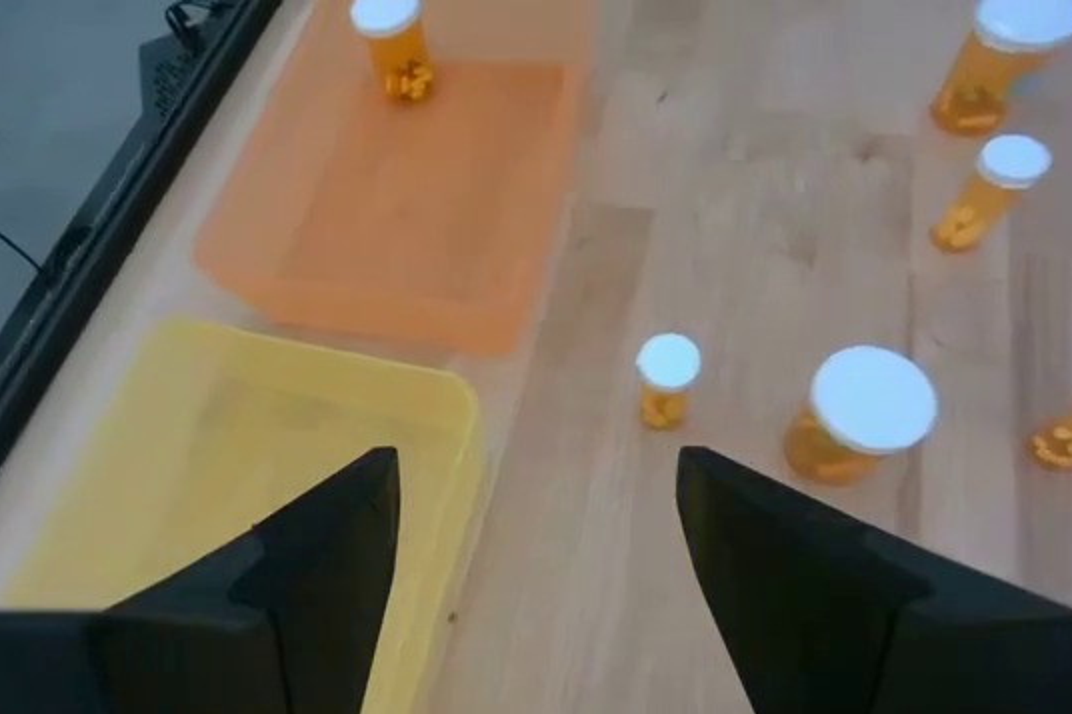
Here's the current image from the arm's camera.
In this image, the depth of the yellow bin is roughly 0.378 m.
The small bottle at <1013, 161> has a width of 0.025 m.
In camera coordinates, the white cap at <875, 409> has a depth of 0.256 m.
